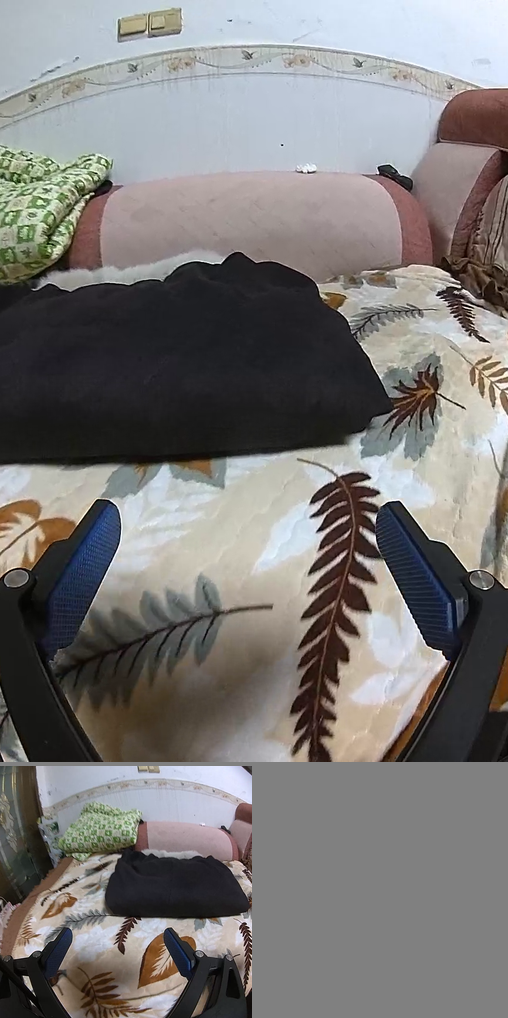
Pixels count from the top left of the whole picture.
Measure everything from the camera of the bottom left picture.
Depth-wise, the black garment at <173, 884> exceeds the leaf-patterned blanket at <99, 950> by 4.0 cm.
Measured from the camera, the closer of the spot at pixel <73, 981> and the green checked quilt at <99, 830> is the spot at pixel <73, 981>.
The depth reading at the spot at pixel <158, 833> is 65.8 cm.
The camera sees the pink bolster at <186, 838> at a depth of 61.8 cm.
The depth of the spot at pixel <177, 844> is 63.8 cm.
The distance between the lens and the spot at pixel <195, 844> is 61.2 cm.
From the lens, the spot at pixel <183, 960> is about 6.9 cm away.
